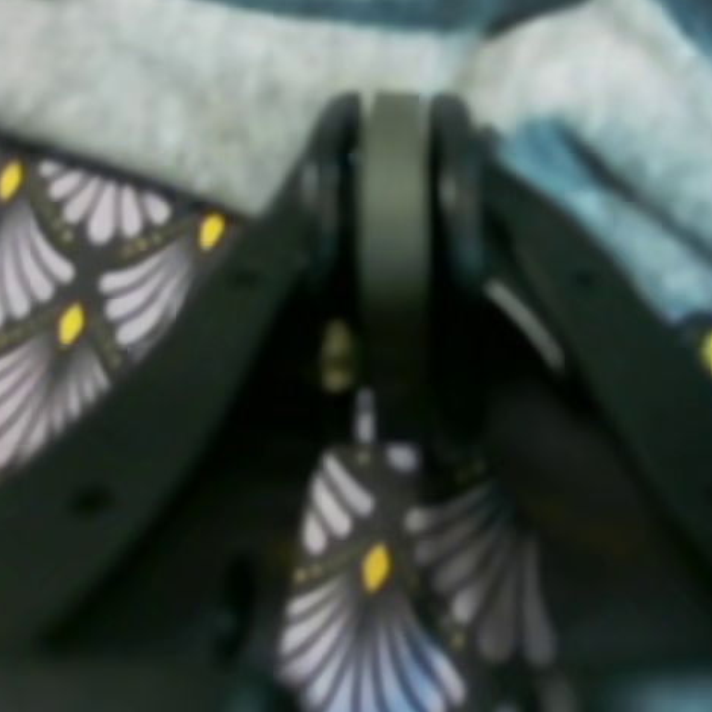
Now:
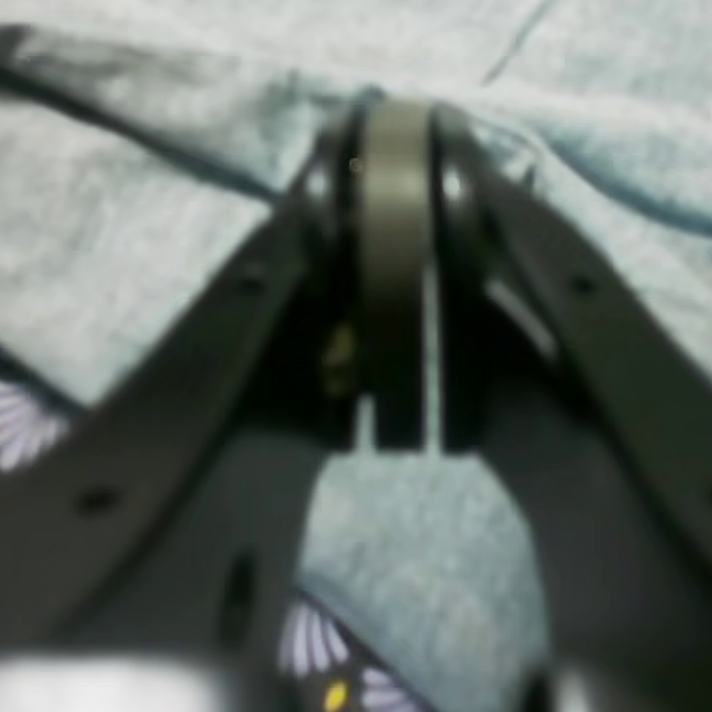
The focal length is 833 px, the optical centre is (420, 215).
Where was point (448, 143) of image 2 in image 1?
on the gripper
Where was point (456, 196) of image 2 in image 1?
on the gripper
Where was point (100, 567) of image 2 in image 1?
on the gripper
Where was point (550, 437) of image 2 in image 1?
on the gripper
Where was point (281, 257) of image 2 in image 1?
on the gripper
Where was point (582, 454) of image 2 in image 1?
on the gripper
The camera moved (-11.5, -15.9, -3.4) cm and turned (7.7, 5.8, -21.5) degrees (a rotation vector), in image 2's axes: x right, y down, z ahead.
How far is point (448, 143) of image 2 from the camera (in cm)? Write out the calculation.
Match in image 1: it moves with the camera, so can't triangulate
Estimated depth ≈ 10.4 cm
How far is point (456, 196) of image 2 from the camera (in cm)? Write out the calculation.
Match in image 1: it moves with the camera, so can't triangulate
Estimated depth ≈ 9.7 cm
